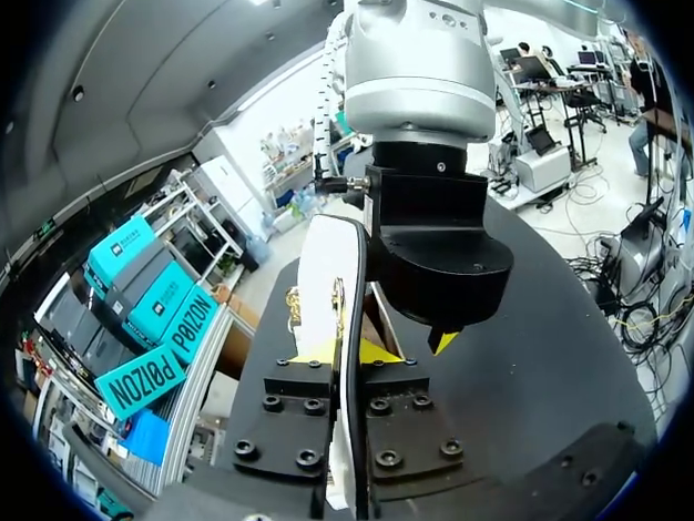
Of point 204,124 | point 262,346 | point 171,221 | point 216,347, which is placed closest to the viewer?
point 262,346

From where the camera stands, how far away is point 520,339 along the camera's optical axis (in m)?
0.231

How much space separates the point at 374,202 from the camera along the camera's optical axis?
5.29 inches

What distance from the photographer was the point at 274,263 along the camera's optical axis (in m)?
3.335

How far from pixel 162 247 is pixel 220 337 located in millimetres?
475

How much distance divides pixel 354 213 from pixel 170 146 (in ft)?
13.128

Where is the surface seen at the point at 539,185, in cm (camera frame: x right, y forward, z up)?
(137.7, 119.4, 52.7)

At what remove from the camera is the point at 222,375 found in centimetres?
101.3

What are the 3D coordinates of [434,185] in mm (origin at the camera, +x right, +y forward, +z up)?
(48, 118, 41)

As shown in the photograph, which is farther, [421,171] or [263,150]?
[263,150]

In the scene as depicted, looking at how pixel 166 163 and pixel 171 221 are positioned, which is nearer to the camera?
pixel 171 221

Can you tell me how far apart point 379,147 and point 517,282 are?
310mm

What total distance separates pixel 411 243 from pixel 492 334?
25.1cm

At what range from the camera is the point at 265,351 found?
51.1cm

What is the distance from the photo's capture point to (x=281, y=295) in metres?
0.685

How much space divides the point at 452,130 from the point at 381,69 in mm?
50

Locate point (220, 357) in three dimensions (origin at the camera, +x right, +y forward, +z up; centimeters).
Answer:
(-64.2, 99.2, -49.4)

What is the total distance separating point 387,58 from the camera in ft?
0.285

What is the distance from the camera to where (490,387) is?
0.214 metres

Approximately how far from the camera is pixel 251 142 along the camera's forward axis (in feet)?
14.518

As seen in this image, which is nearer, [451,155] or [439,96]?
[439,96]

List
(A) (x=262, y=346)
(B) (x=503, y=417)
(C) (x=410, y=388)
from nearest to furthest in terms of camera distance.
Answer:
1. (C) (x=410, y=388)
2. (B) (x=503, y=417)
3. (A) (x=262, y=346)

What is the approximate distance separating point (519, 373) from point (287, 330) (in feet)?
1.570
